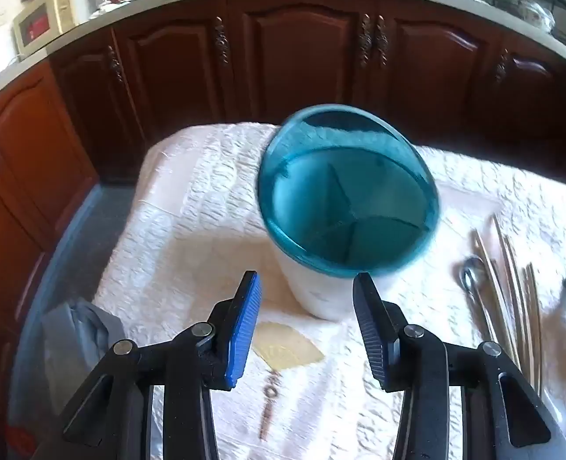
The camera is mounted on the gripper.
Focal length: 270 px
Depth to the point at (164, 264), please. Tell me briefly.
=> The point at (164, 264) appears at a camera distance of 27cm.
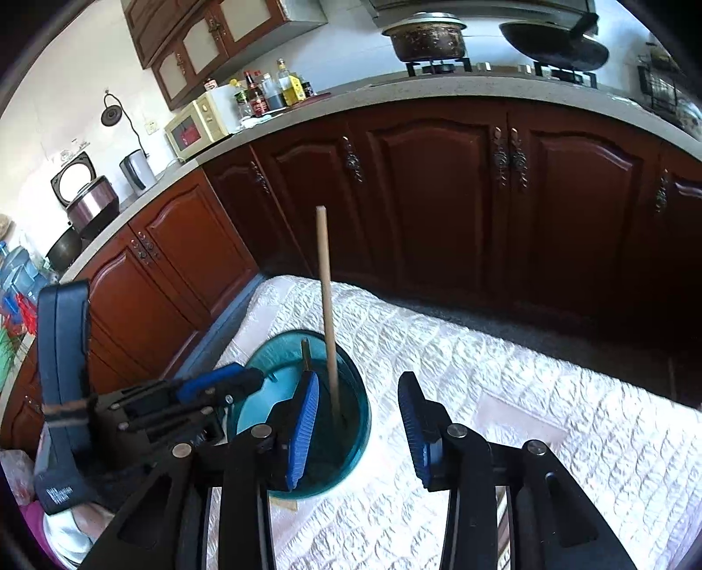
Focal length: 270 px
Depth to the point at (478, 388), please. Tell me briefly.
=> The point at (478, 388) appears at a camera distance of 24cm.
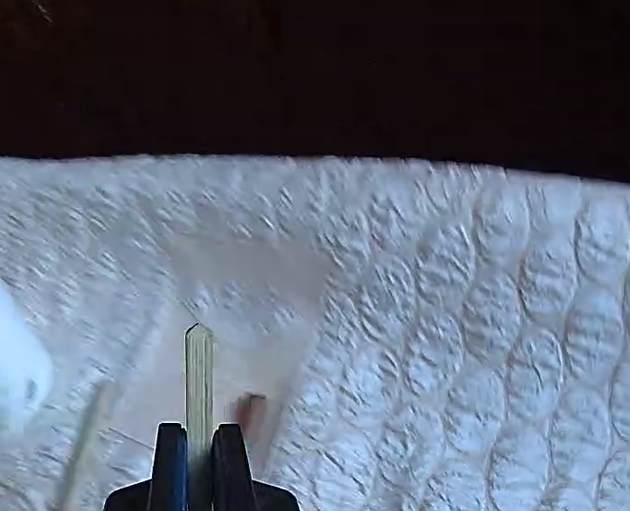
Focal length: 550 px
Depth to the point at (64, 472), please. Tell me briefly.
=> The point at (64, 472) appears at a camera distance of 27cm.
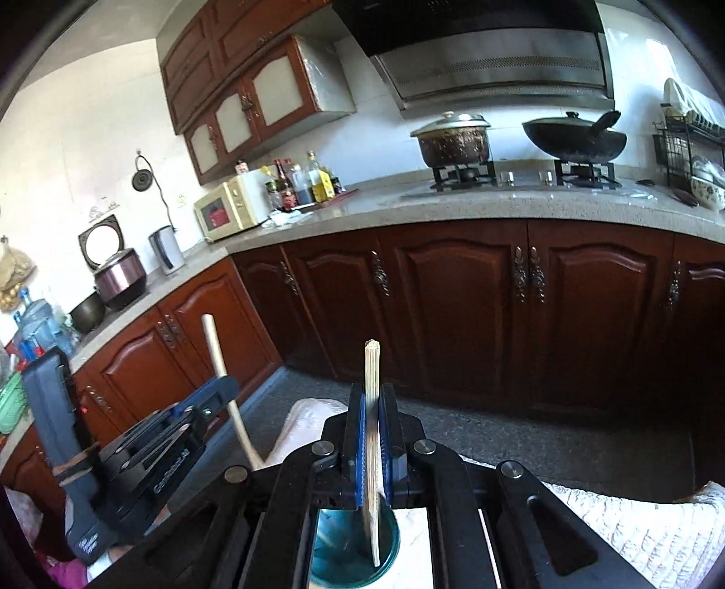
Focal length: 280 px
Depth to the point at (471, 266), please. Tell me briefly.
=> The point at (471, 266) appears at a camera distance of 66cm.
